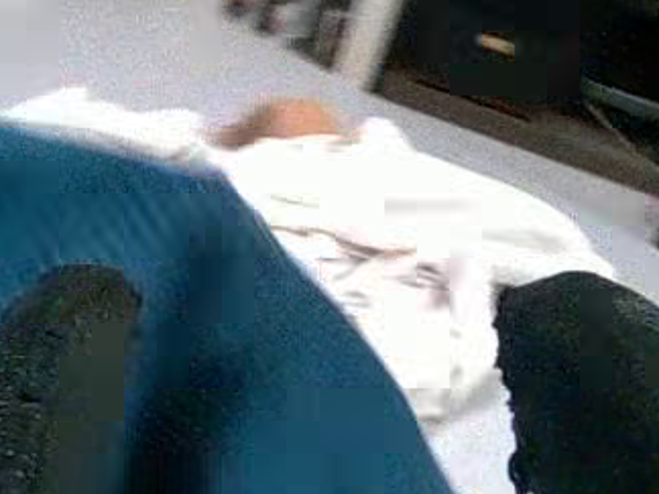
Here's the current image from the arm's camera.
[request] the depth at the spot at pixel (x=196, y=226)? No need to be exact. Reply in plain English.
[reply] Roughly 14 cm from the viewpoint.
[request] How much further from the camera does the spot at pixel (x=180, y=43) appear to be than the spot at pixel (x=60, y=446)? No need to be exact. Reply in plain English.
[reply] Around 80 cm deeper.
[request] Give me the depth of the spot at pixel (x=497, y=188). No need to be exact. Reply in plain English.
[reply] Maybe 56 cm.
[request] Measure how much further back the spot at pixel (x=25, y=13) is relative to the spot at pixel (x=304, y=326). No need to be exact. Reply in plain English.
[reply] Just about 66 cm.
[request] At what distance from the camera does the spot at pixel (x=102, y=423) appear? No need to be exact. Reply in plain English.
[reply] 8 cm or so.
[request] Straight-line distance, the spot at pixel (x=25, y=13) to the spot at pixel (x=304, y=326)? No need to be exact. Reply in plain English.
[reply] Roughly 77 cm in a straight line.
